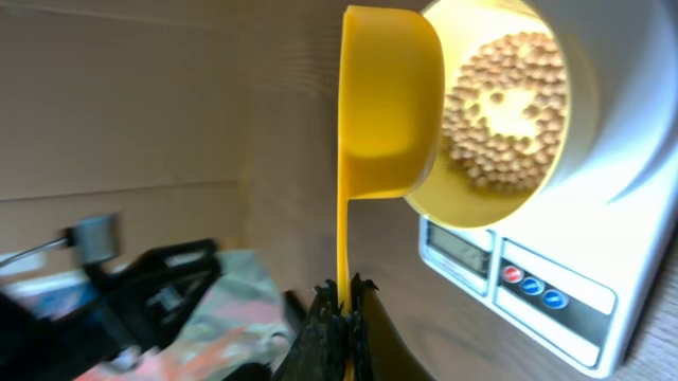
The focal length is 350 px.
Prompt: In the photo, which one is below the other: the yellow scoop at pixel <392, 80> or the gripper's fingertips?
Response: the gripper's fingertips

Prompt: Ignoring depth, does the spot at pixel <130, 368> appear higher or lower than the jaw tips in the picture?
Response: lower

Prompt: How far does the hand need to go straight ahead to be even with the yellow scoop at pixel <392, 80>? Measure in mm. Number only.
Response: 34

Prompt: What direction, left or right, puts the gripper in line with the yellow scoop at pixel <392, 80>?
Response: right

